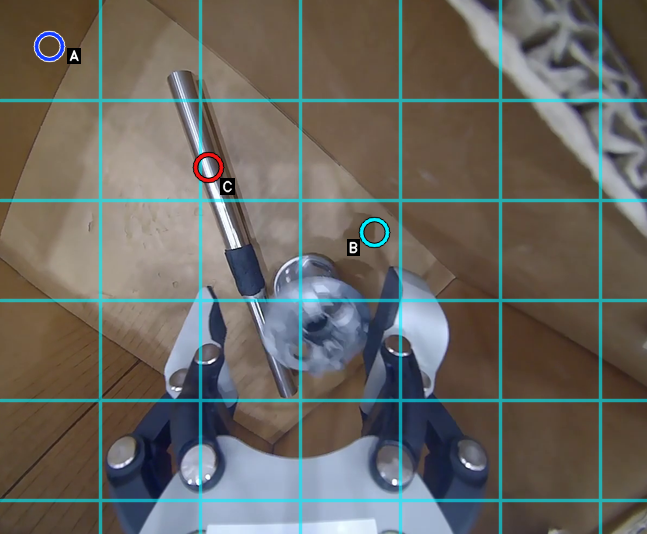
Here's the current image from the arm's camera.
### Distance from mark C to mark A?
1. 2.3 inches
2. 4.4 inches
2

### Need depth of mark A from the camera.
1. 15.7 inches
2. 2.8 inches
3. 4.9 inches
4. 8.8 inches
3

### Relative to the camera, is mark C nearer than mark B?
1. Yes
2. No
1

